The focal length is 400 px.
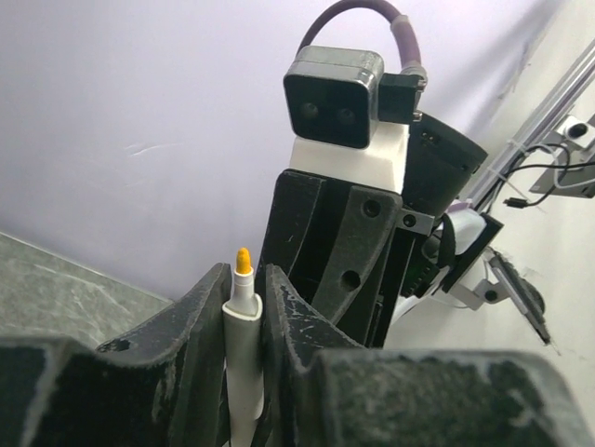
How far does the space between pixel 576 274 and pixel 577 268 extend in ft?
0.063

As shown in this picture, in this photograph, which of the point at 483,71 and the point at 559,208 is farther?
the point at 559,208

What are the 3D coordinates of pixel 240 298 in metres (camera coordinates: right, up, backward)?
(-0.017, -0.022, -0.116)

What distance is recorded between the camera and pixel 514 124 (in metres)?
0.840

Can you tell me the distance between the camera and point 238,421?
5.30 inches

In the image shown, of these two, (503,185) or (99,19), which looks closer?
(99,19)

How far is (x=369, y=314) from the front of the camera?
178 mm

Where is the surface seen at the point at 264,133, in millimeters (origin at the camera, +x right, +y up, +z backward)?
(-55, 146, -652)

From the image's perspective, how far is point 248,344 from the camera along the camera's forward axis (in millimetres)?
121

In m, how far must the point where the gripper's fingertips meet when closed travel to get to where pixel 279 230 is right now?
0.042

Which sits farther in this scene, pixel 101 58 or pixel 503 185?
pixel 503 185

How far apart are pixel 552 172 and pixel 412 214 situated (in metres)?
0.641

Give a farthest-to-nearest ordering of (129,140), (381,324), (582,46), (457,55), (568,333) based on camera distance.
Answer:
(568,333) → (582,46) → (457,55) → (129,140) → (381,324)

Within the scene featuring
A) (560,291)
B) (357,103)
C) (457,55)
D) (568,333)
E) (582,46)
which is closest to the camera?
(357,103)

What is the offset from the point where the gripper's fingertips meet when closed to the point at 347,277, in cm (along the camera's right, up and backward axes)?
(3.9, -0.4, -2.5)

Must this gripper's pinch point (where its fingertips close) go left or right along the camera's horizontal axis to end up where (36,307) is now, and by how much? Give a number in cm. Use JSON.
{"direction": "left", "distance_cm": 31.7}

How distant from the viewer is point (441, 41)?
725mm

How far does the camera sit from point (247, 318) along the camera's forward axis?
11.7 cm

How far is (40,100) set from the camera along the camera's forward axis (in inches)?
21.96

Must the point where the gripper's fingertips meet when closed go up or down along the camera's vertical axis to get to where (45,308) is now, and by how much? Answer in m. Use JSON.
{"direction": "down", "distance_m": 0.093}

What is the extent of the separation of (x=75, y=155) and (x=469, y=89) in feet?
2.312

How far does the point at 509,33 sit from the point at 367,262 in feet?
2.570

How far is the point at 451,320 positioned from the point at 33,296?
3.422 feet

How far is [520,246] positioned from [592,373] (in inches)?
26.15

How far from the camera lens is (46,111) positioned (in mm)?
565

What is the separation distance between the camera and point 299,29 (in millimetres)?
602

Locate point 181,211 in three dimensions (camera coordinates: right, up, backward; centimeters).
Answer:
(-19.8, 2.0, -67.3)
